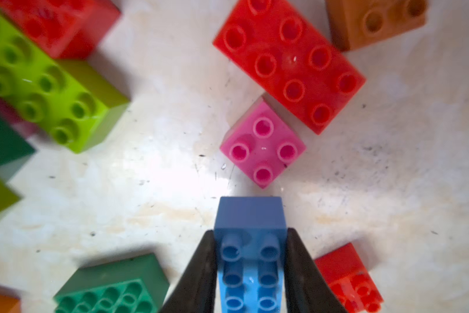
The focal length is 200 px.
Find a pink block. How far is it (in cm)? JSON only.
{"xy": [261, 147], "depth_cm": 9.6}
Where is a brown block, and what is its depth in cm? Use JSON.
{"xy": [375, 2], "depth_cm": 7.8}
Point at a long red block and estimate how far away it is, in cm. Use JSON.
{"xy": [288, 53], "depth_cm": 8.3}
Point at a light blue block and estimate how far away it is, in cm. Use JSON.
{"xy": [250, 217], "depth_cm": 8.8}
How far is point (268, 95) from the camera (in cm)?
10.8
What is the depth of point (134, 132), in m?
0.116
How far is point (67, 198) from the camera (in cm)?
12.9
